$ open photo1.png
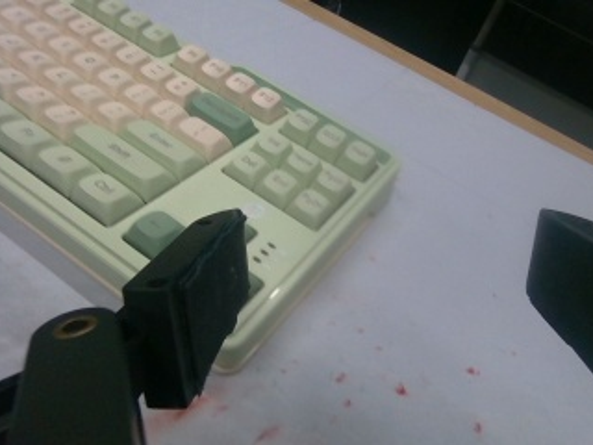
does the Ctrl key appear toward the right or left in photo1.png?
Left
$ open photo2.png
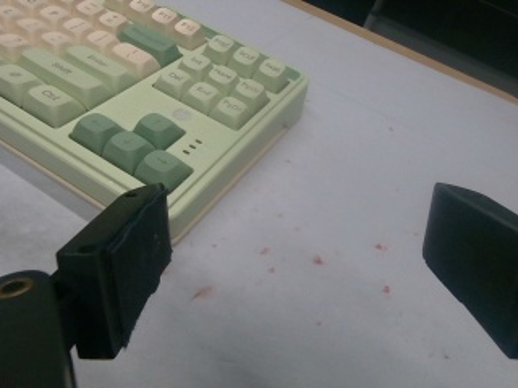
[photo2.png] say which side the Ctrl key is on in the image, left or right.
Left
